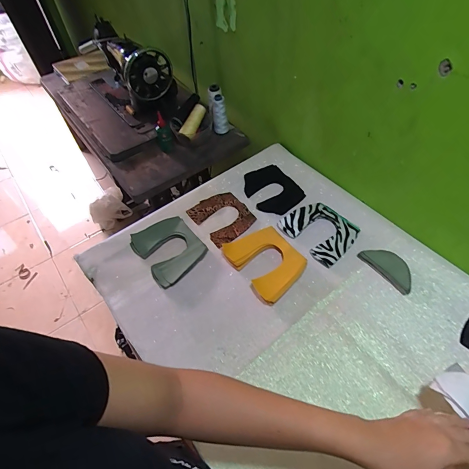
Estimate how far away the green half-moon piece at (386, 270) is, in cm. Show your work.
Endpoints: (360, 251), (409, 293)
True size ~ 13.1 cm
Size in pixels = sqrt((409 - 360)**2 + (293 - 251)**2) = 65 px
Focal length ~ 330 px
Depth = focal length * true size / size in pixels = 330 * 13.1 / 65 = 66.5 cm
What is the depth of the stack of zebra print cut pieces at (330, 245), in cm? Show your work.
Endpoints: (293, 210), (345, 253)
True size ~ 15.1 cm
Size in pixels = sqrt((345 - 293)**2 + (253 - 210)**2) = 67 px
Depth = focal length * true size / size in pixels = 330 * 15.1 / 67 = 74.4 cm
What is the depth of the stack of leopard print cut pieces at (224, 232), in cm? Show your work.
Endpoints: (202, 200), (235, 238)
True size ~ 12.2 cm
Size in pixels = sqrt((235 - 202)**2 + (238 - 200)**2) = 50 px
Depth = focal length * true size / size in pixels = 330 * 12.2 / 50 = 80.5 cm
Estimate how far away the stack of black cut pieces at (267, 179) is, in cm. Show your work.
Endpoints: (252, 171), (287, 212)
True size ~ 13.6 cm
Size in pixels = sqrt((287 - 252)**2 + (212 - 171)**2) = 54 px
Depth = focal length * true size / size in pixels = 330 * 13.6 / 54 = 83.1 cm
